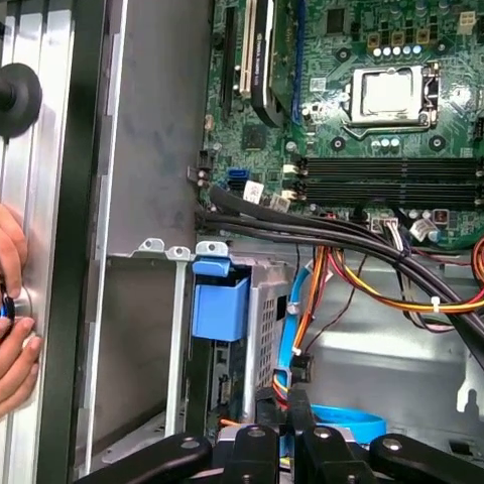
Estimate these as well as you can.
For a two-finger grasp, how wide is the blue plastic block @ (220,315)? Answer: 1.1 inches
